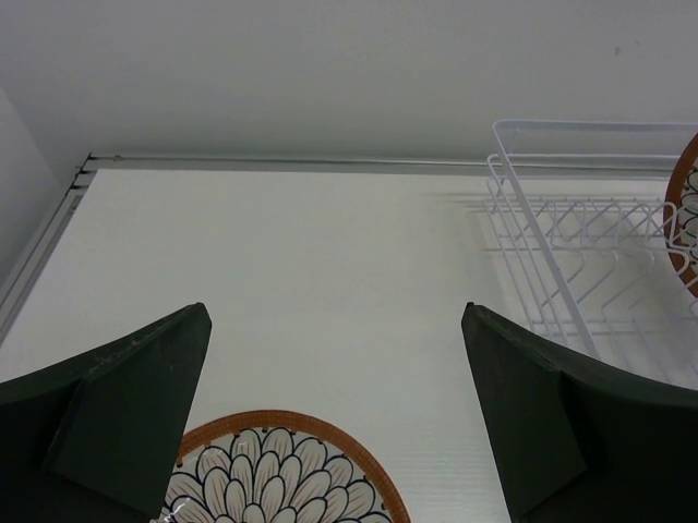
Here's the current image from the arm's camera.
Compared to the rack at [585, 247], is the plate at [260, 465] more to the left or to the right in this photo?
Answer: Left.
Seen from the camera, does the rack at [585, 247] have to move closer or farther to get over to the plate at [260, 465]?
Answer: Closer.
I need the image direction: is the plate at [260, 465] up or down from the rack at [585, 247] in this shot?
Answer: Down.
